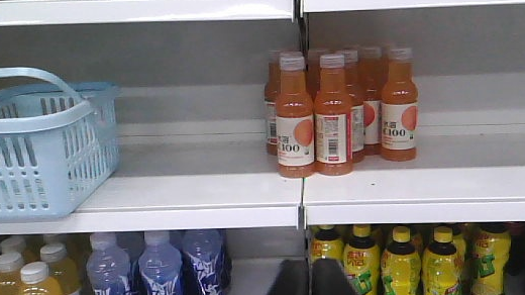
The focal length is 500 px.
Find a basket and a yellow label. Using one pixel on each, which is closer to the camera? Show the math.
Basket: at (51, 141), depth ≈ 67.7 cm
Yellow label: at (440, 268), depth ≈ 83.7 cm
Compare the depths: 67.7 < 83.7
Closer to the camera: basket
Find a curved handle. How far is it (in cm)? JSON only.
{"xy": [20, 71], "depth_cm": 65.3}
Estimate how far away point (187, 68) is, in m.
1.024
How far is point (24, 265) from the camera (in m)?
0.875
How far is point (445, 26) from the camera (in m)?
0.988
